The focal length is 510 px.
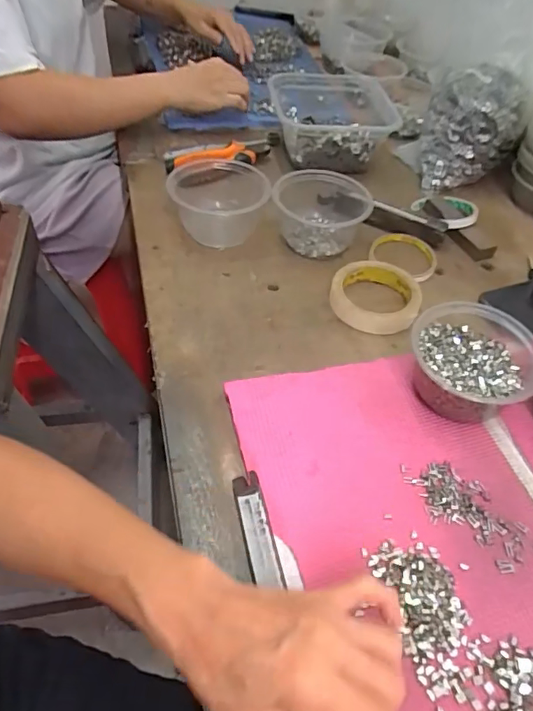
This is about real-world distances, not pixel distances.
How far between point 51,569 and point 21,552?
0.075 feet

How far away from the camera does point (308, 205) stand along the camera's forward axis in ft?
2.18

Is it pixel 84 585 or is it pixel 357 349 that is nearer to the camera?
pixel 84 585

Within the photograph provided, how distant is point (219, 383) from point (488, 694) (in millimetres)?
314

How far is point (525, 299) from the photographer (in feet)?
2.28

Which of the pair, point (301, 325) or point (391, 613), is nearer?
point (391, 613)

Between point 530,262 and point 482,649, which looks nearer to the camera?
point 482,649

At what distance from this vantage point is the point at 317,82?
0.77 meters

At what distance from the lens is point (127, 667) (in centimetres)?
52.3

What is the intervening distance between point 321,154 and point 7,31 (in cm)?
41.2

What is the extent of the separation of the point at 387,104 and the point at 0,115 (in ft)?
1.75

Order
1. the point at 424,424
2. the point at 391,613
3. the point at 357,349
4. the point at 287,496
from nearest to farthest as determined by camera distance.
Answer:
the point at 391,613, the point at 287,496, the point at 424,424, the point at 357,349

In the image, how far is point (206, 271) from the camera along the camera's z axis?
1.910ft

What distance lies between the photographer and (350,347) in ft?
1.69

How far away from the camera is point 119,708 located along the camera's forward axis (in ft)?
1.55

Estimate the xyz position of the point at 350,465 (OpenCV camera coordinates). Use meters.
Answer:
(0.071, 0.092, 0.413)

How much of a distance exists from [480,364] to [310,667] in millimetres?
317

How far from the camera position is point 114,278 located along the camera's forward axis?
1.06m

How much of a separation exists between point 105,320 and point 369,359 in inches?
30.22

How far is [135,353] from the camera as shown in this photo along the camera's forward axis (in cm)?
115.8

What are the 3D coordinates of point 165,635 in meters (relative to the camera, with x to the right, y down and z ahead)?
(-0.053, 0.150, 0.269)

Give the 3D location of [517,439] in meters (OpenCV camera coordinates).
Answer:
(0.227, 0.076, 0.438)

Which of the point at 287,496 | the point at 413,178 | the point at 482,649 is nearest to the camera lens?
the point at 482,649
